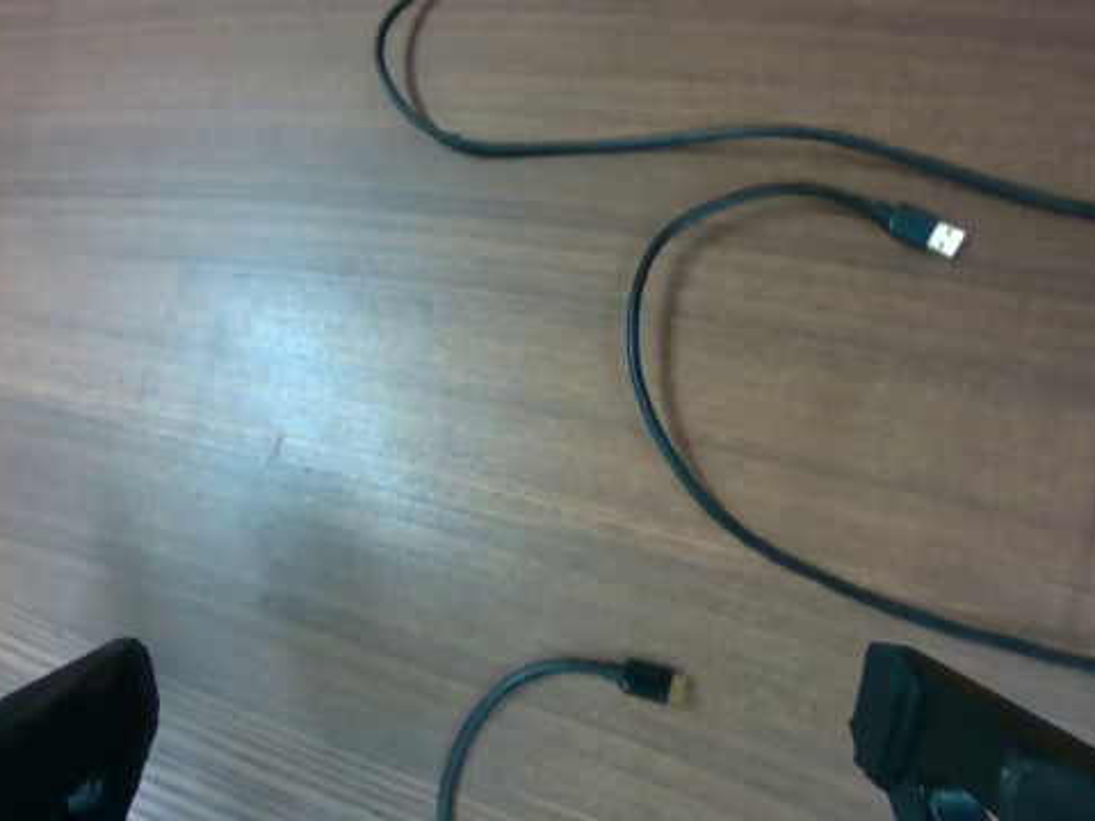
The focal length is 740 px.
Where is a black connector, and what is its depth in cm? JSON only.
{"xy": [653, 683], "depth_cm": 32.0}
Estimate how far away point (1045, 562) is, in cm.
29.7
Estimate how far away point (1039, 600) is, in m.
0.29
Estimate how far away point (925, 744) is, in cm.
8.1
